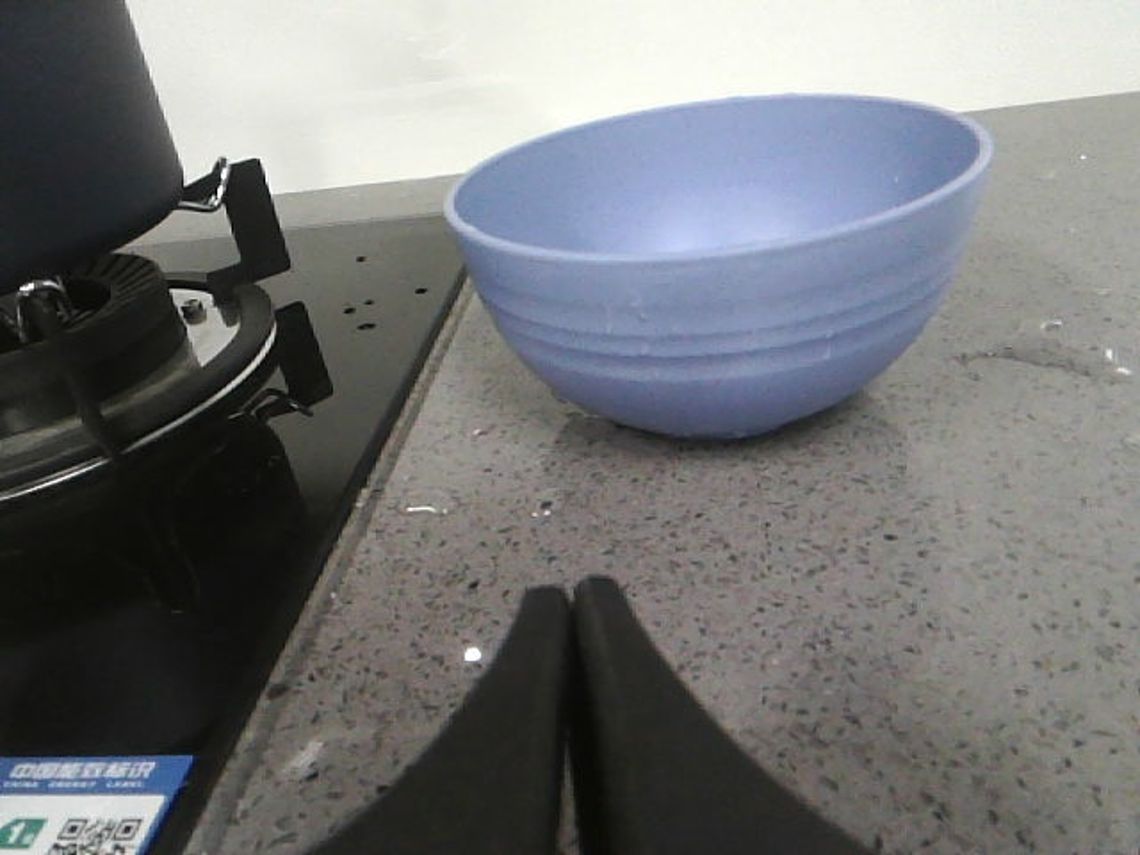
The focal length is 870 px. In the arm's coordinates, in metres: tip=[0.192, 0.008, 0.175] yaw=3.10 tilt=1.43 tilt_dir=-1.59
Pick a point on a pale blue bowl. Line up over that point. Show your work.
Pale blue bowl: at (706, 268)
Spot straight below the gripper: below the image
Error right in the image ~ 0.031 m
Error up in the image ~ 0.088 m
Image right, in the arm's axes = (cos(yaw), sin(yaw)) = (cos(3.10), sin(3.10)) = (-0.999, 0.042)
Image up, in the arm's axes = (-sin(yaw), cos(yaw)) = (-0.042, -0.999)
Move = error right * image right + error up * image up = 0.031 * (-0.999, 0.042) + 0.088 * (-0.042, -0.999) = (-0.035, -0.087) m
New position = tip + move = (0.192, 0.008) + (-0.035, -0.087) = (0.157, -0.079) m
Length of the move = sqrt((-0.035)**2 + (-0.087)**2) = 0.094 m
Already lined up (within 0.02 m)? 0.094 >= 0.02, so no
